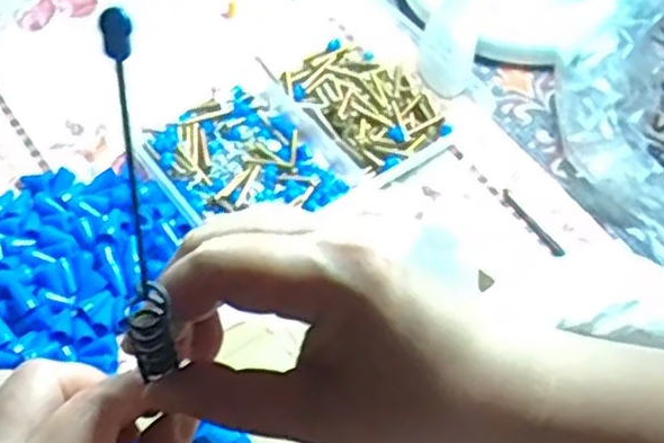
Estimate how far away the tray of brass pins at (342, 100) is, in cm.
42.3
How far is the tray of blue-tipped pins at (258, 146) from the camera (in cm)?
39.5
